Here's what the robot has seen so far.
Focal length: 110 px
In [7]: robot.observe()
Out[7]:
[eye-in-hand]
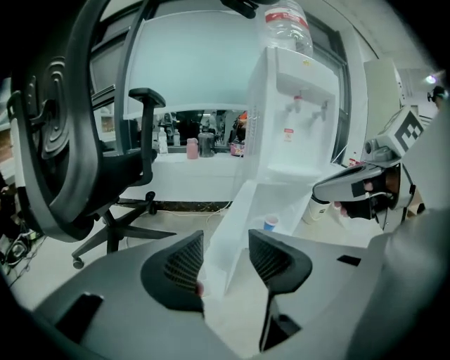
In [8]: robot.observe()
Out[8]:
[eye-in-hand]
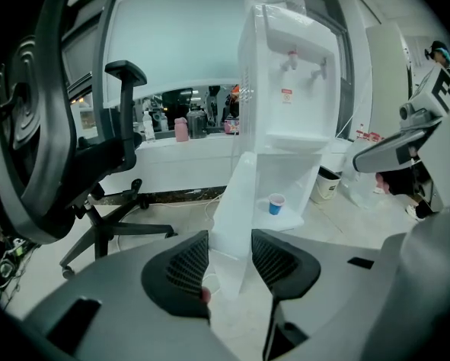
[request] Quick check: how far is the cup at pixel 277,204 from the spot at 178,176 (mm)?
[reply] 540mm
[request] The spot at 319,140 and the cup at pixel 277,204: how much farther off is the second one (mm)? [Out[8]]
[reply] 196mm
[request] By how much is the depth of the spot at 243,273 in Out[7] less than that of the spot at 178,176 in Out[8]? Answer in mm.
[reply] 250mm
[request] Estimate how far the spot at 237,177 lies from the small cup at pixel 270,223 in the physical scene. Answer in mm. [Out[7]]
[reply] 339mm
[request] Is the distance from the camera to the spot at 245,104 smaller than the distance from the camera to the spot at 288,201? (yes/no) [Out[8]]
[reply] yes
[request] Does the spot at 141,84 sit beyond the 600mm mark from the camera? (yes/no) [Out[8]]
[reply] no
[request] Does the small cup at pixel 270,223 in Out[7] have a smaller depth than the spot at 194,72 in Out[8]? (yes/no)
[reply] yes
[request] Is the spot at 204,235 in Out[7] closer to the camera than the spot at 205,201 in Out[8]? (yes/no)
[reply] yes
